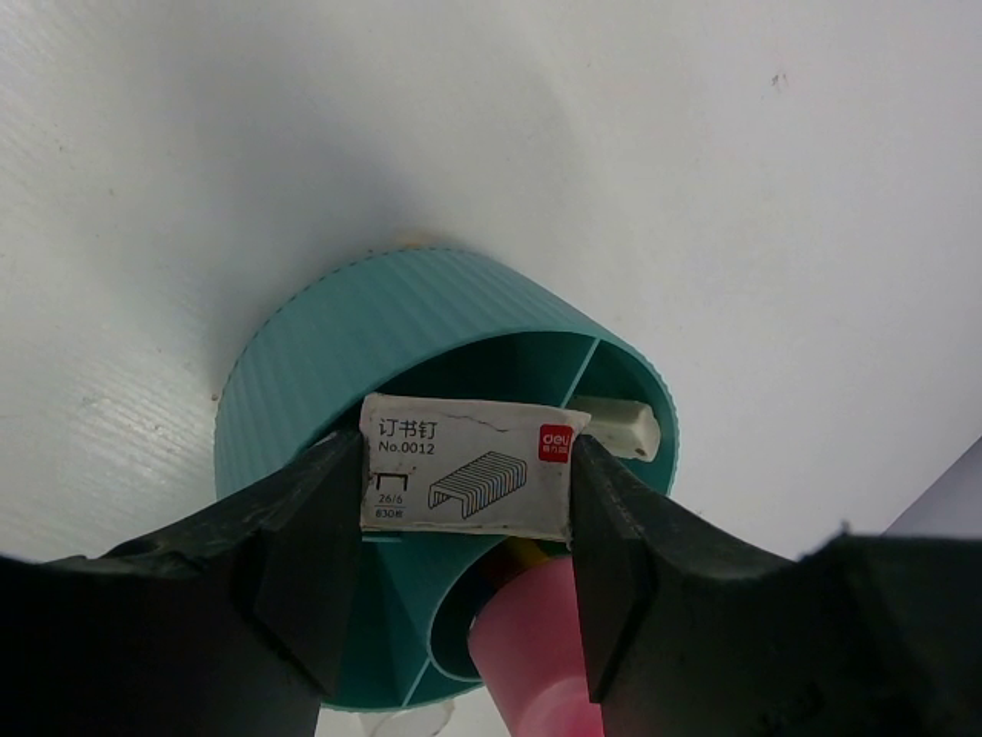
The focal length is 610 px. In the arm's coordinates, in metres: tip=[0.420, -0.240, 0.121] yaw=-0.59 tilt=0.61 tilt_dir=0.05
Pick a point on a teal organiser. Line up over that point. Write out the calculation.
Teal organiser: pixel (418, 321)
Where the gripper would land: (466, 441)
Gap right in the image ≈ 0.001 m
Gap up in the image ≈ 0.020 m
Image right, in the arm's axes = (cos(yaw), sin(yaw)) = (cos(-0.59), sin(-0.59)) = (0.831, -0.556)
Image up, in the arm's axes = (-sin(yaw), cos(yaw)) = (0.556, 0.831)
Move = gap right * image right + gap up * image up = 0.001 * (0.831, -0.556) + 0.020 * (0.556, 0.831) = (0.012, 0.016) m
New position = tip + move = (0.420, -0.240) + (0.012, 0.016) = (0.432, -0.224) m
Length of the move = sqrt(0.012^2 + 0.016^2) = 0.02000 m
Lined up before the move (within 0.02 m)? 0.02000 >= 0.02, so no
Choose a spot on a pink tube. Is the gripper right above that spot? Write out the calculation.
Pink tube: pixel (527, 651)
Where the gripper would land: (466, 441)
Gap right in the image ≈ -0.003 m
Gap up in the image ≈ -0.035 m
Image right, in the arm's axes = (cos(yaw), sin(yaw)) = (cos(-0.59), sin(-0.59)) = (0.831, -0.556)
Image up, in the arm's axes = (-sin(yaw), cos(yaw)) = (0.556, 0.831)
Move = gap right * image right + gap up * image up = -0.003 * (0.831, -0.556) + (-0.035) * (0.556, 0.831) = (-0.022, -0.027) m
New position = tip + move = (0.420, -0.240) + (-0.022, -0.027) = (0.398, -0.267) m
Length of the move = sqrt((-0.022)^2 + (-0.027)^2) = 0.035 m
Lined up (within 0.02 m)? 0.035 >= 0.02, so no
